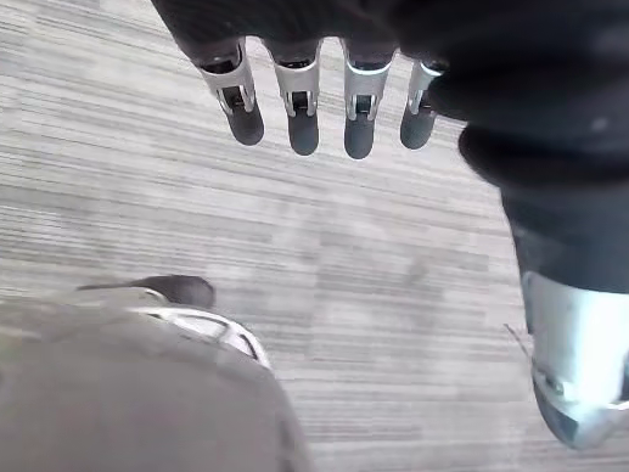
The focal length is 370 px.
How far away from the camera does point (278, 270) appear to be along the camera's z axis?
599mm

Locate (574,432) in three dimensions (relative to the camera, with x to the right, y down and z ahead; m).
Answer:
(0.068, 0.051, 0.091)

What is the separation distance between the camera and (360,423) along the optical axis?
0.612m

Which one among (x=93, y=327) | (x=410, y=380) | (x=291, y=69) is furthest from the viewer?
(x=410, y=380)

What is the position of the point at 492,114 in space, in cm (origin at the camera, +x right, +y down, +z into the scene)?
(3.0, -2.0, 6.0)

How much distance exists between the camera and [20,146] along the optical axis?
52.7 centimetres

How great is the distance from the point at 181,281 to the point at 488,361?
56.2cm

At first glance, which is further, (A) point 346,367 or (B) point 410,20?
(A) point 346,367

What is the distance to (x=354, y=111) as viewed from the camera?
161 mm

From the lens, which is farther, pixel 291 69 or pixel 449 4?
pixel 291 69

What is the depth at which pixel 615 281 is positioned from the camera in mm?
65

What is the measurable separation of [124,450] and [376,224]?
55.7 cm

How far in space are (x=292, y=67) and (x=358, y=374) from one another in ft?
1.881

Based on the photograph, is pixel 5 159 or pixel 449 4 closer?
pixel 449 4

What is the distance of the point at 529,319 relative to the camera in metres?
0.086

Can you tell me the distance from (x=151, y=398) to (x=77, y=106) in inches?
21.19

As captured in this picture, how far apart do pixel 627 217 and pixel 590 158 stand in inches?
0.47

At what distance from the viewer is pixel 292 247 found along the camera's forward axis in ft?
1.994

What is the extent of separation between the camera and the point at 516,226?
0.245 ft

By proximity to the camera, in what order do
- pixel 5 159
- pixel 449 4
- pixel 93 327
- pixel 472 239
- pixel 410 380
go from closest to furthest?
pixel 449 4, pixel 93 327, pixel 5 159, pixel 410 380, pixel 472 239

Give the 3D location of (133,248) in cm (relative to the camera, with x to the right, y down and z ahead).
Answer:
(-25.5, 1.8, 55.1)

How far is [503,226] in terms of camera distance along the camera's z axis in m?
0.710

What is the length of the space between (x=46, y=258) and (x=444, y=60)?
1.969 ft
